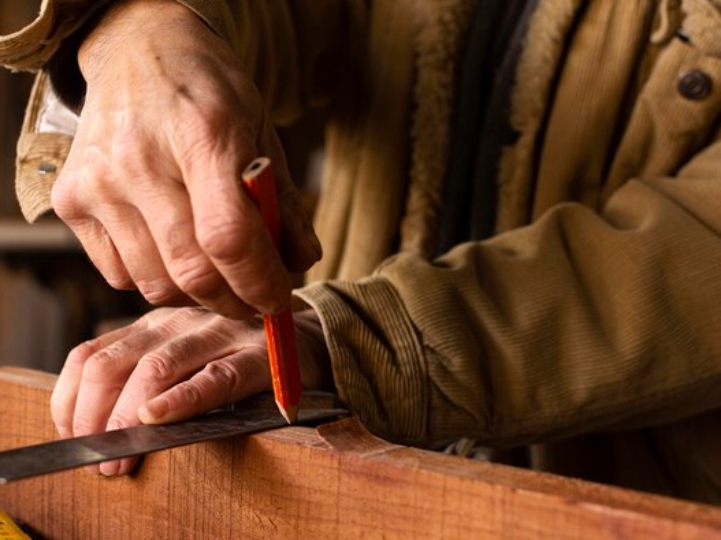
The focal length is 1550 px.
Tell me the distance from the camera to the metal ruler. Answer in a sentence.
The camera is separated from the metal ruler by 0.714 meters.
Need depth of pixel (695,222) from the camera. Answer in a sentence.
From the viewpoint of this photo, pixel (695,222) is 0.914 meters away.
Which is farther away in this picture, the red carpenter pencil or pixel (679,12)? Answer in a sentence.
Of the red carpenter pencil and pixel (679,12), the one farther from the camera is pixel (679,12).
What is the depth value of pixel (550,224)? Tell me briefly.
Pixel (550,224) is at a depth of 0.910 meters.
How far from the camera would you say pixel (225,257) is? Tell me briefly.
Pixel (225,257) sits 0.693 meters from the camera.
